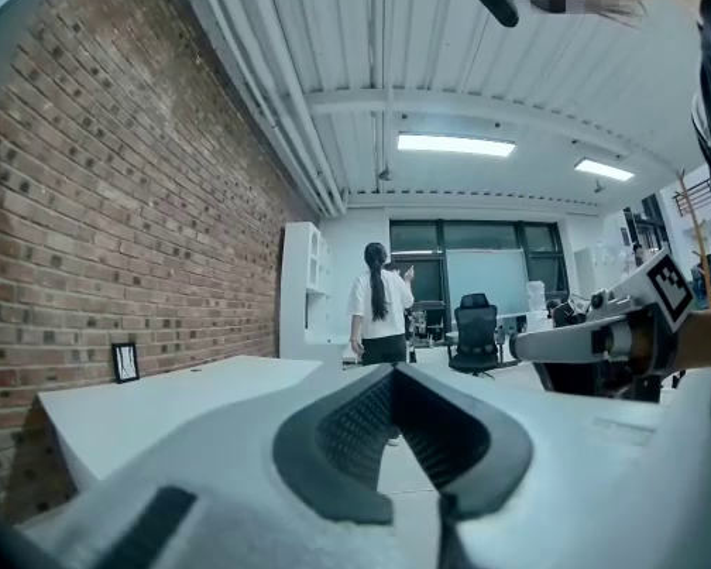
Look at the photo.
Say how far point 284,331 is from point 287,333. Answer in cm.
approximately 4cm
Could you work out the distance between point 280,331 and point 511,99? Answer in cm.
approximately 327cm
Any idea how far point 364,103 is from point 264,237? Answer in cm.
approximately 146cm
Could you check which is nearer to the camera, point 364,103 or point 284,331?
point 364,103
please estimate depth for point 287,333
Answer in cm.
approximately 198cm
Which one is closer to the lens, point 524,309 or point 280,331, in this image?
point 280,331
